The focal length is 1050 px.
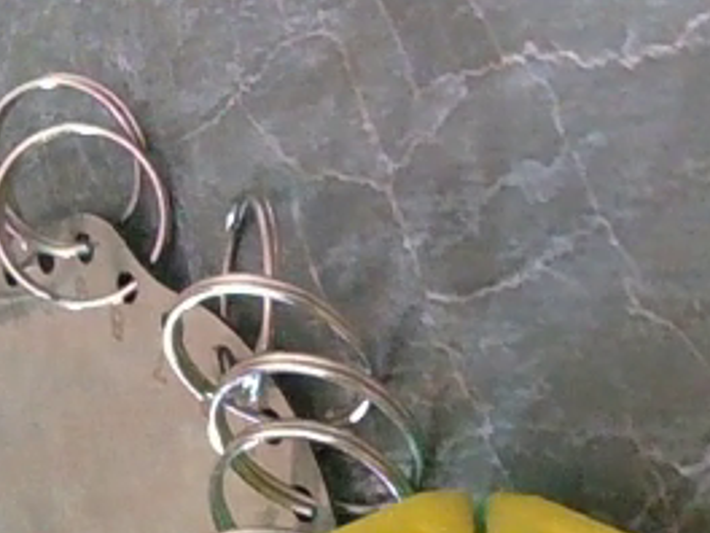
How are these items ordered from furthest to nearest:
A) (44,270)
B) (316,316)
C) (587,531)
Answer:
1. (44,270)
2. (316,316)
3. (587,531)

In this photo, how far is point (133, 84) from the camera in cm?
13.6

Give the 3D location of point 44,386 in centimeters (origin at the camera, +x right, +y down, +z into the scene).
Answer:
(-4.2, 1.6, 15.1)

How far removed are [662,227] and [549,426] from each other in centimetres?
2.3

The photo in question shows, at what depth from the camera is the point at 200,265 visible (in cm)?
13.2

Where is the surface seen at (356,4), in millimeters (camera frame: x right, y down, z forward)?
(0, -27, 107)

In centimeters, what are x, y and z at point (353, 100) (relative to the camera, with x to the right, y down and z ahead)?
(0.0, -1.7, 11.0)

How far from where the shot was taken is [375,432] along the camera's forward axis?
0.373 ft

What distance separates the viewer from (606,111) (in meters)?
0.088

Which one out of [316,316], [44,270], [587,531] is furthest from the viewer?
[44,270]

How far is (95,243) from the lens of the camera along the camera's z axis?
13.9 centimetres

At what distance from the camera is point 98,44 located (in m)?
0.140

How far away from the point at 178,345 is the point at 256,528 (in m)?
0.023

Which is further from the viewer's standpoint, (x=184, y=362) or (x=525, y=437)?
(x=184, y=362)

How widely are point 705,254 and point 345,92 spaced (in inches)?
1.70

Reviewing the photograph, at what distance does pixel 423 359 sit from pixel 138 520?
0.053 m

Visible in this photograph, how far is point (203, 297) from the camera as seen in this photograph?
0.409 feet

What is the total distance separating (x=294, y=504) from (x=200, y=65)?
0.169 ft

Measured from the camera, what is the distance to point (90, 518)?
14.9cm

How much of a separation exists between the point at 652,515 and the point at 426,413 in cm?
2.6

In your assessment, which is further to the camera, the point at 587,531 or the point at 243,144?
the point at 243,144

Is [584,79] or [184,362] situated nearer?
[584,79]

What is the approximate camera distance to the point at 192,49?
12.7 cm
